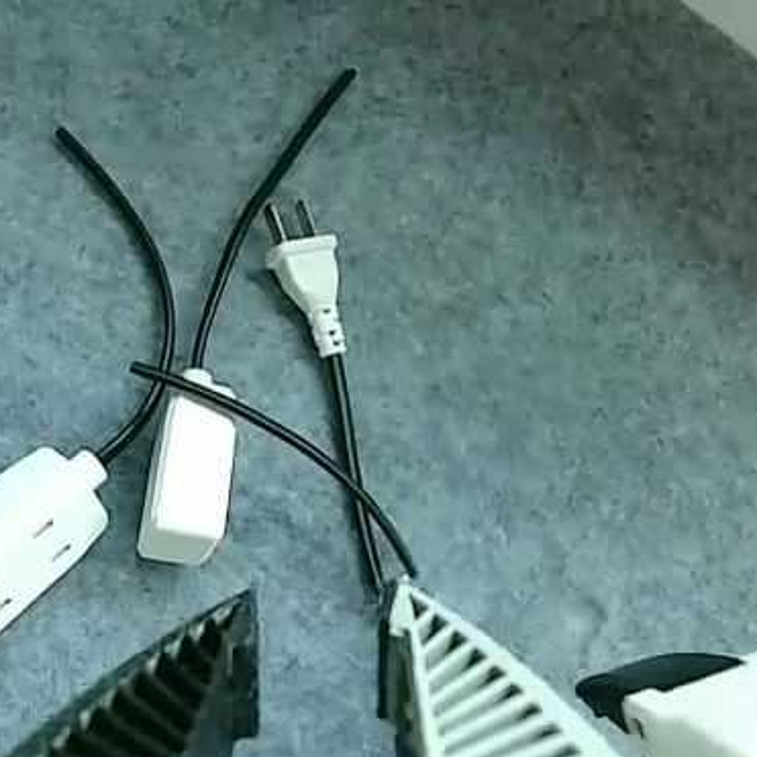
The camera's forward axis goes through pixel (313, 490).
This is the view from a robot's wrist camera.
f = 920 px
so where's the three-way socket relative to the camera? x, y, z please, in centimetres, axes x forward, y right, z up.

(24.5, -8.1, -1.4)

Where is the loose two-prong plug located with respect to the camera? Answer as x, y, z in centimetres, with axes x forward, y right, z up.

(30.3, -0.1, 7.2)

